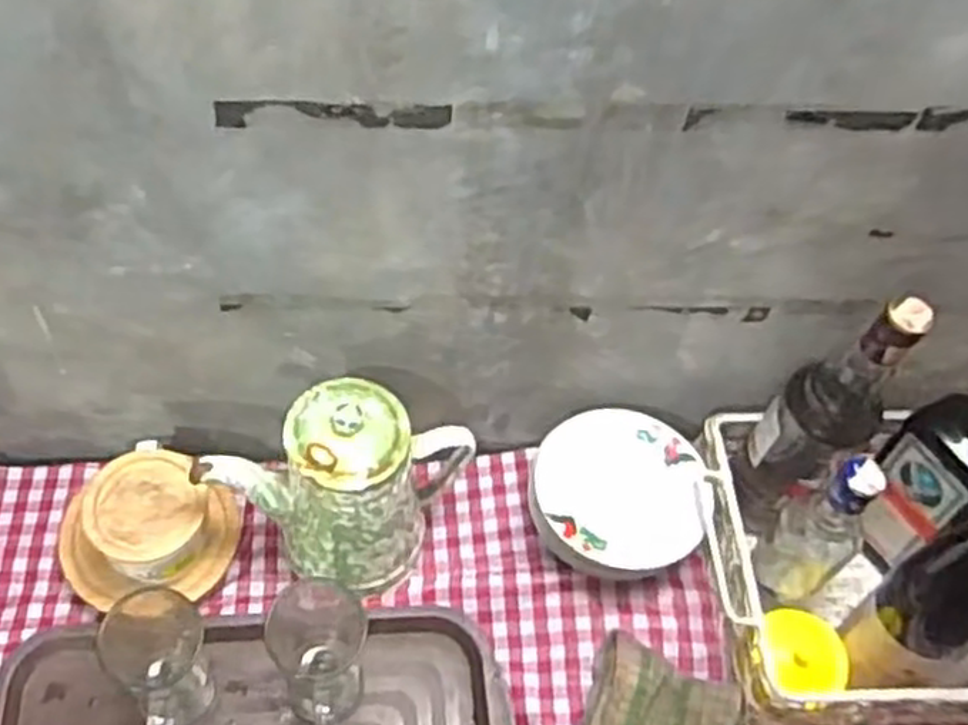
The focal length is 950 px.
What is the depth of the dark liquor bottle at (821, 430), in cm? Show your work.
Opposite edges: (734, 488), (932, 326)
Physical size ≈ 20.0 cm
Apparent size = √((932 − 734)² + (488 − 326)²) = 256 px
Distance = focal length × physical size / apparent size = 950 × 20.0 / 256 = 74.2 cm
